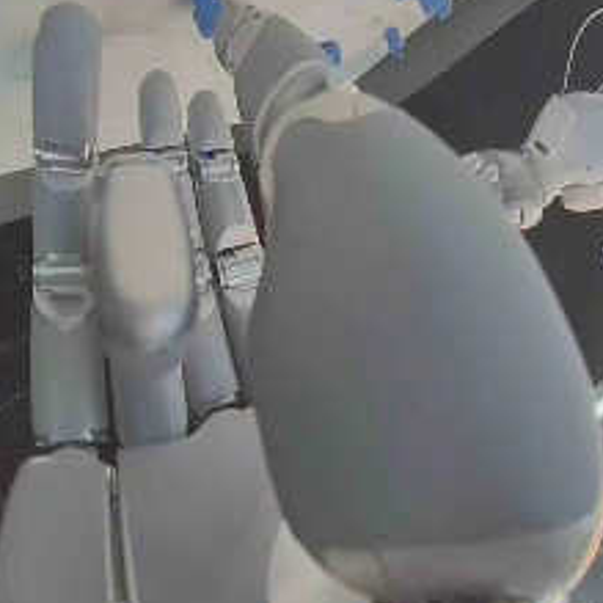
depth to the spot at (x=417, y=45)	405mm
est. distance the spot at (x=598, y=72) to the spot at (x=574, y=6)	127mm
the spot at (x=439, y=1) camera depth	221mm
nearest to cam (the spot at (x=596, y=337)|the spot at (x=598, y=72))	the spot at (x=598, y=72)
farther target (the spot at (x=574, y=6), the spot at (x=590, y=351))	the spot at (x=590, y=351)
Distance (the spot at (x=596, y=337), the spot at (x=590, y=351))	41mm
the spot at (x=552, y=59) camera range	596mm
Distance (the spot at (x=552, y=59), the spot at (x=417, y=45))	448mm
